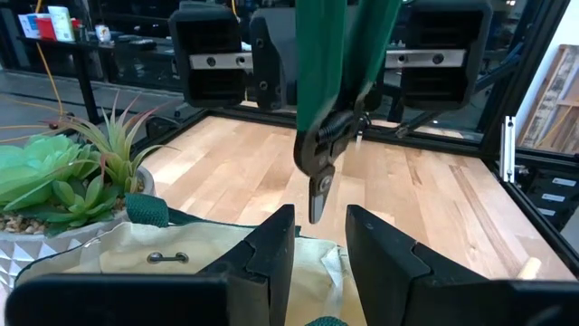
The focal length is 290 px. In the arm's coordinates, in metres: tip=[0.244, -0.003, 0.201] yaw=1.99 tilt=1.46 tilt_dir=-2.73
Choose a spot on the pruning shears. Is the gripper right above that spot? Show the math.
Pruning shears: pixel (327, 136)
Where the gripper would land: below the image
Gap right in the image ≈ 0.002 m
Gap up in the image ≈ 0.032 m
Image right, in the arm's axes = (cos(yaw), sin(yaw)) = (cos(1.99), sin(1.99)) = (-0.407, 0.913)
Image up, in the arm's axes = (-sin(yaw), cos(yaw)) = (-0.913, -0.407)
Move = gap right × image right + gap up × image up = 0.002 × (-0.407, 0.913) + 0.032 × (-0.913, -0.407) = (-0.030, -0.011) m
New position = tip + move = (0.244, -0.003) + (-0.030, -0.011) = (0.214, -0.014) m
Distance to move = √((-0.030)² + (-0.011)²) = 0.032 m
Lined up (within 0.02 m)? 0.032 ≥ 0.02, so no
